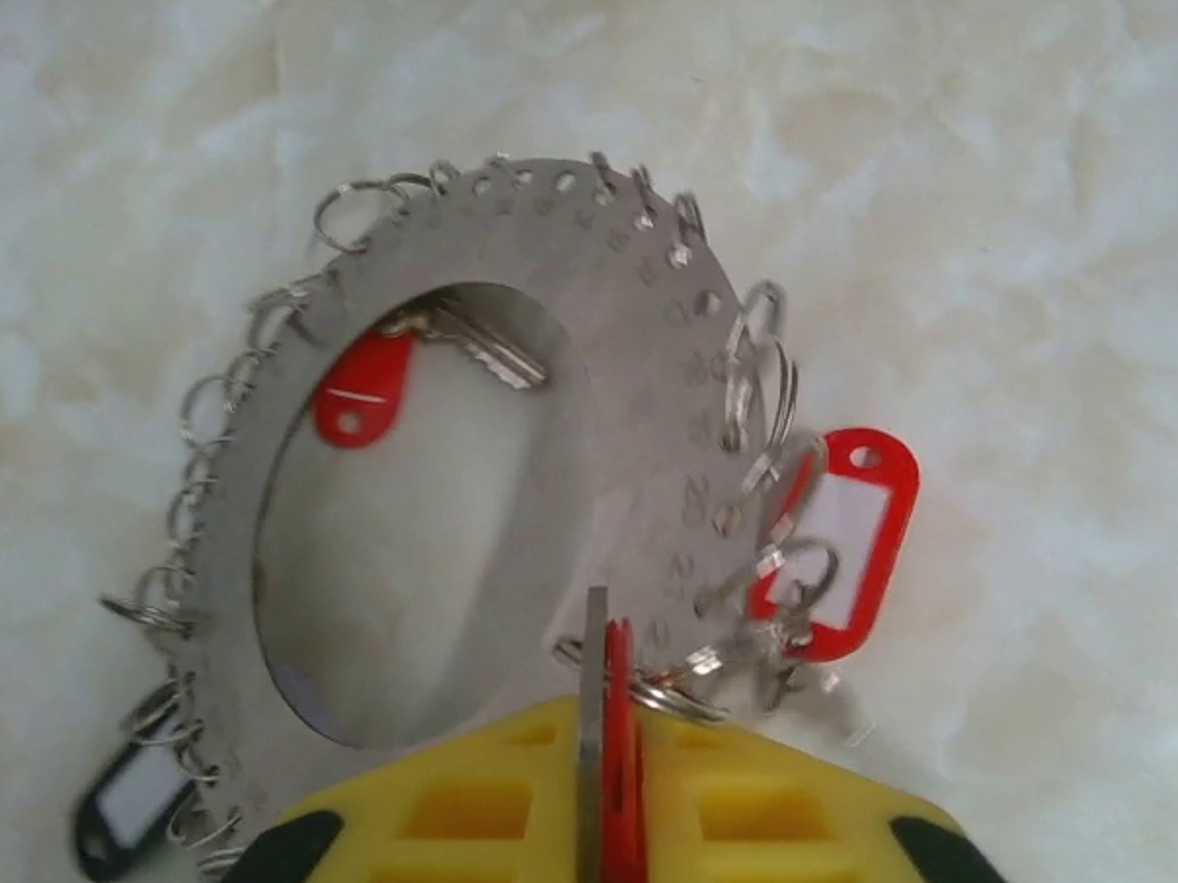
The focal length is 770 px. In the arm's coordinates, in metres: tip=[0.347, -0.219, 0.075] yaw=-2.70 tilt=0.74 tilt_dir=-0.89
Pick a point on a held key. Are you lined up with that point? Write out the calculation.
Held key: pixel (619, 694)
Spot straight below the gripper: (683, 708)
Gap right in the picture ≈ 0.005 m (measured parallel to the ground, though from here the point appears left of the landing spot)
Gap up in the picture ≈ 0.005 m
Picture right, in the arm's axes = (cos(yaw), sin(yaw)) = (cos(-2.70), sin(-2.70)) = (-0.904, -0.427)
Picture up, in the arm's axes = (-sin(yaw), cos(yaw)) = (0.427, -0.904)
Move = gap right × picture right + gap up × picture up = 0.005 × (-0.904, -0.427) + 0.005 × (0.427, -0.904) = (-0.002, -0.007) m
New position = tip + move = (0.347, -0.219) + (-0.002, -0.007) = (0.345, -0.226) m
Distance to move = √((-0.002)² + (-0.007)²) = 0.007 m
Lined up (within 0.02 m)? 0.007 < 0.02, so yes
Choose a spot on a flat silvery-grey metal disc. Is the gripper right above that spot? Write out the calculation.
Flat silvery-grey metal disc: pixel (625, 412)
Spot straight below the gripper: (683, 708)
Gap right in the picture ≈ -0.003 m
Gap up in the picture ≈ 0.047 m
Picture right, in the arm's axes = (cos(yaw), sin(yaw)) = (cos(-2.70), sin(-2.70)) = (-0.904, -0.427)
Picture up, in the arm's axes = (-sin(yaw), cos(yaw)) = (0.427, -0.904)
Move = gap right × picture right + gap up × picture up = -0.003 × (-0.904, -0.427) + 0.047 × (0.427, -0.904) = (0.023, -0.041) m
New position = tip + move = (0.347, -0.219) + (0.023, -0.041) = (0.370, -0.260) m
Distance to move = √(0.023² + (-0.041)²) = 0.047 m
Lined up (within 0.02 m)? 0.047 ≥ 0.02, so no
